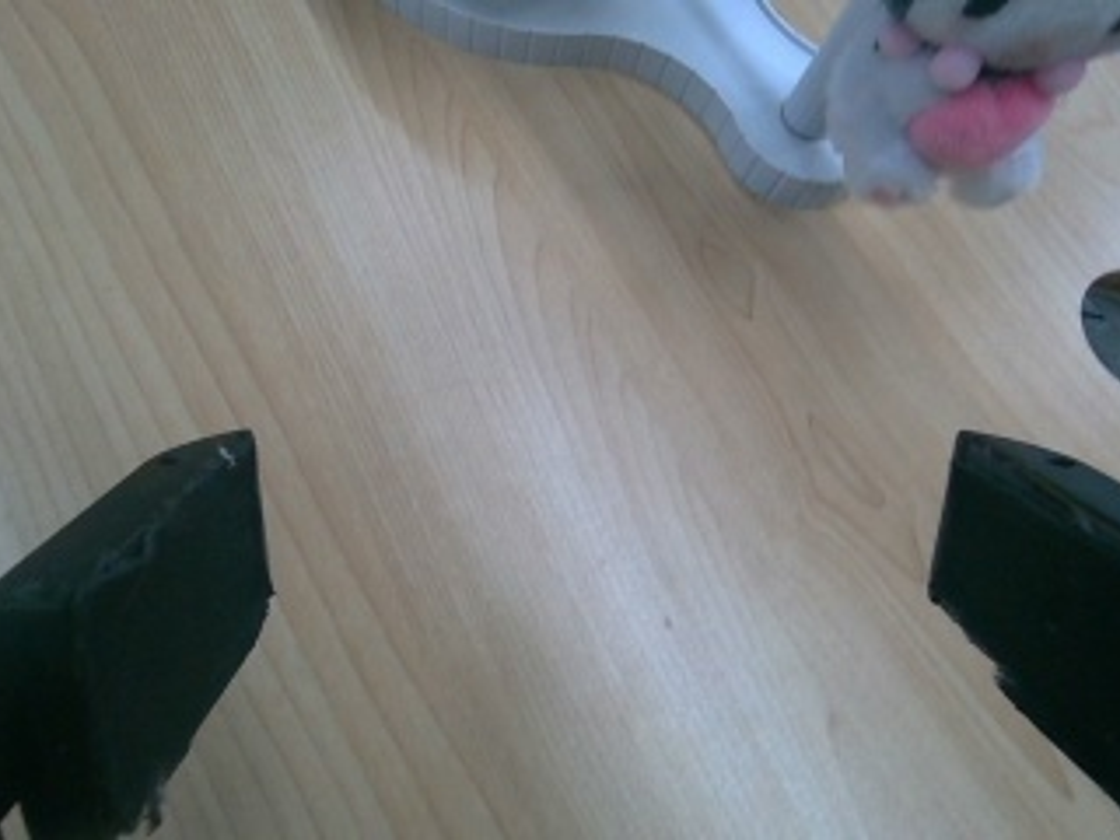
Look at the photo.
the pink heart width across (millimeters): 20
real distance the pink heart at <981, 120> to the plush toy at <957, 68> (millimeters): 15
